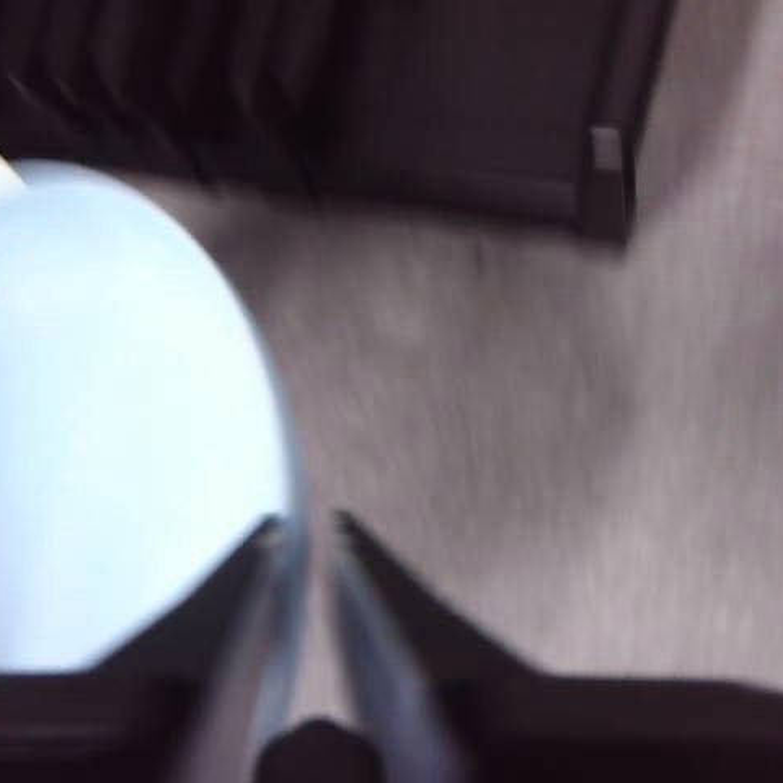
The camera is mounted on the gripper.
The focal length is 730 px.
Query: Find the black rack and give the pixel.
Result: [426, 98]
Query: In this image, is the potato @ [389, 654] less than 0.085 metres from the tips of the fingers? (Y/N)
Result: Potato not visible
